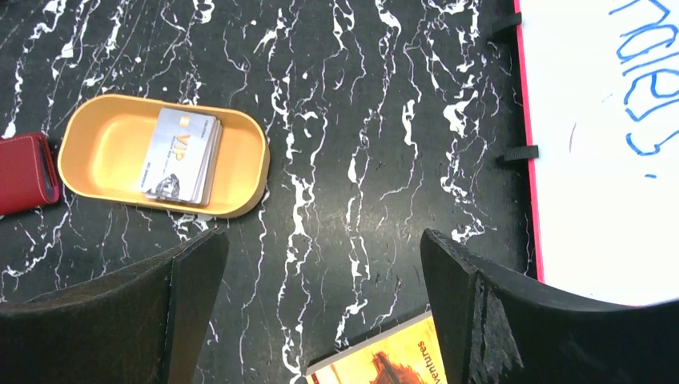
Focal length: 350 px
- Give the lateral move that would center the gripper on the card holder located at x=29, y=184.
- 0.293 meters left.
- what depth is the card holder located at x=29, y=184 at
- 0.334 meters.
